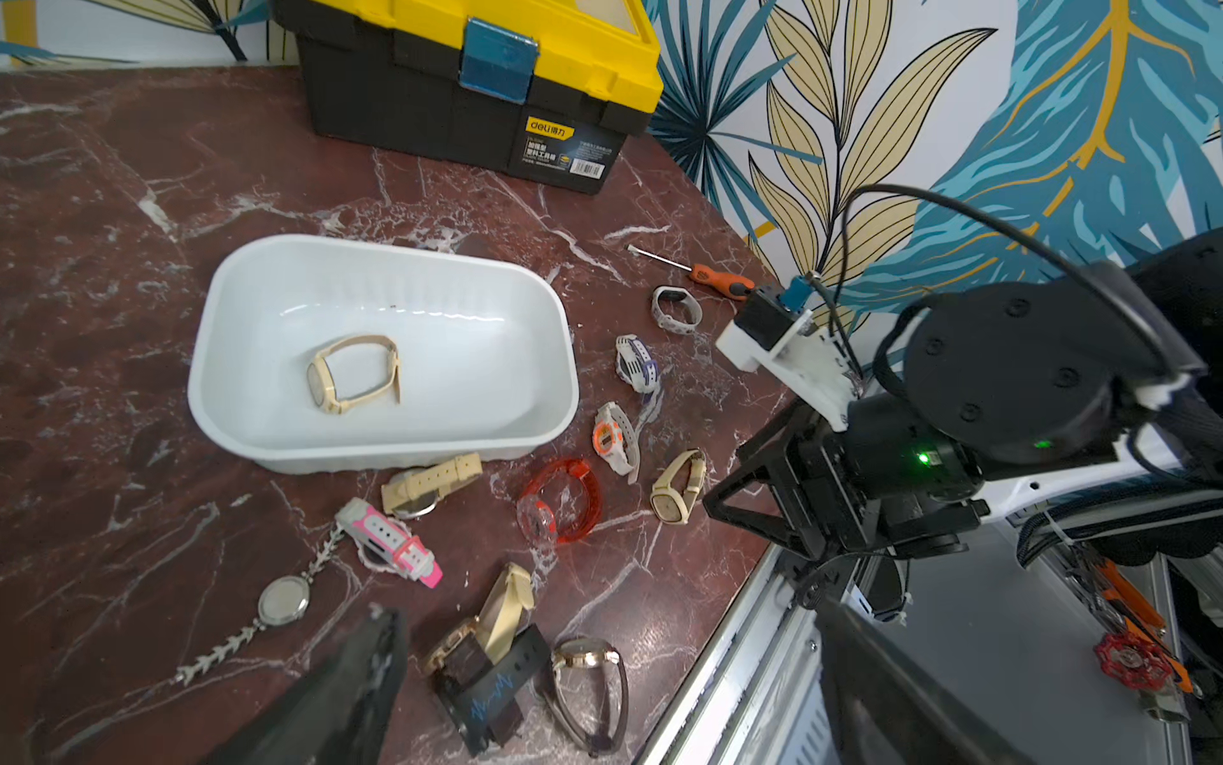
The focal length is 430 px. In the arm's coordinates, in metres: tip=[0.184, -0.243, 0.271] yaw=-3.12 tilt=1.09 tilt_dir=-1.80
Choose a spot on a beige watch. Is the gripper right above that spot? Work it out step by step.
Beige watch: at (320, 378)
Going straight down, the gripper lands at: (459, 654)
Offset right in the image ≈ -0.125 m
Offset up in the image ≈ 0.160 m
Image right, in the arm's axes = (cos(yaw), sin(yaw)) = (cos(-3.12), sin(-3.12)) = (-1.000, -0.022)
Image up, in the arm's axes = (-sin(yaw), cos(yaw)) = (0.022, -1.000)
Move = offset right × image right + offset up × image up = -0.125 × (-1.000, -0.022) + 0.160 × (0.022, -1.000) = (0.129, -0.157) m
Target = tip + move = (0.184, -0.243) + (0.129, -0.157) = (0.313, -0.400) m
Length of the move = √(0.129² + (-0.157)²) = 0.203 m
Lined up (within 0.02 m)? 0.203 ≥ 0.02, so no
